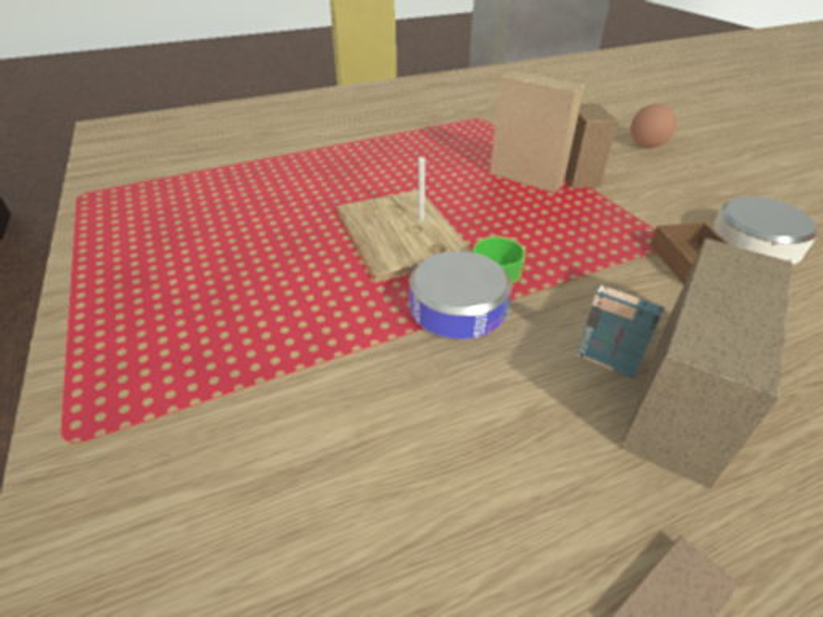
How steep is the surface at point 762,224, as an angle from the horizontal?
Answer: Approx. 1°.
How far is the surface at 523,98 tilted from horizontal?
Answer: Approx. 90°.
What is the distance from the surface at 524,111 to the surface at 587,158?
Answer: Approx. 3.6 in.
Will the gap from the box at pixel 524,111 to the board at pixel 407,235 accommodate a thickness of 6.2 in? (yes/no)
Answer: No.
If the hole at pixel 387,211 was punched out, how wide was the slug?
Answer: Approx. 1.4 in.
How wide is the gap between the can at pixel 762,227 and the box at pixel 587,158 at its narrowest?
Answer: Approx. 5.2 in.
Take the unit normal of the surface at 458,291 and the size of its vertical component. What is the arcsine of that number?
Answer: Approx. 90°.
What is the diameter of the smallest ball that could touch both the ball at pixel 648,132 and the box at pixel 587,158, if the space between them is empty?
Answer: Approx. 3.8 in.
